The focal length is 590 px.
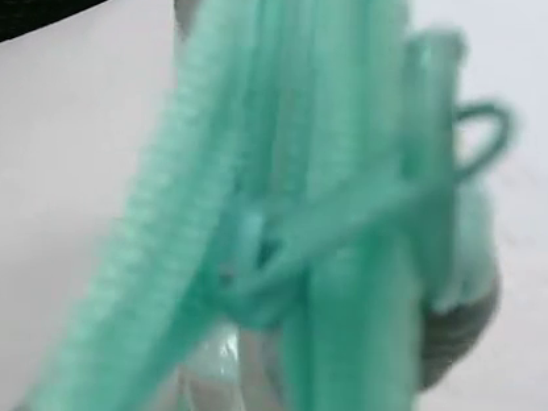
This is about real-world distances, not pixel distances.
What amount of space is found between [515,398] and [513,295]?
0.04 meters

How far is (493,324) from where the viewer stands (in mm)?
232

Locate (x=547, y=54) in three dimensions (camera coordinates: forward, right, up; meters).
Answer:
(0.297, 0.133, 0.074)

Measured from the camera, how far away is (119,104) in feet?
0.97

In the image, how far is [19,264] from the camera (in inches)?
10.04

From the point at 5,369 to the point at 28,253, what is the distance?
5.0 cm

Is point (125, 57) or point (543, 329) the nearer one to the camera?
point (543, 329)

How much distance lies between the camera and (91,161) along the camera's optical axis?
0.917 ft

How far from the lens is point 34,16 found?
329mm

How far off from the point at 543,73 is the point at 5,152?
262mm

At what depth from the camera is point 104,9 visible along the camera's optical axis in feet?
1.08

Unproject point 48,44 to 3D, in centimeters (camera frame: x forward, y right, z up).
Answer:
(31.9, -12.4, 8.8)

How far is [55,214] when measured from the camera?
266 millimetres

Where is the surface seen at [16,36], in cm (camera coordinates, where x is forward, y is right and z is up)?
(32.4, -14.3, 9.4)

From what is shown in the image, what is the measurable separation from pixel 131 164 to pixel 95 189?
0.02 meters

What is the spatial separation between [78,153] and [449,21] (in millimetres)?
199

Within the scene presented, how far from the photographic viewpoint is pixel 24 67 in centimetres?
31.2

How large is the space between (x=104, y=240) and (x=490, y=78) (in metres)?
0.20

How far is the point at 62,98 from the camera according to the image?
30.0 cm
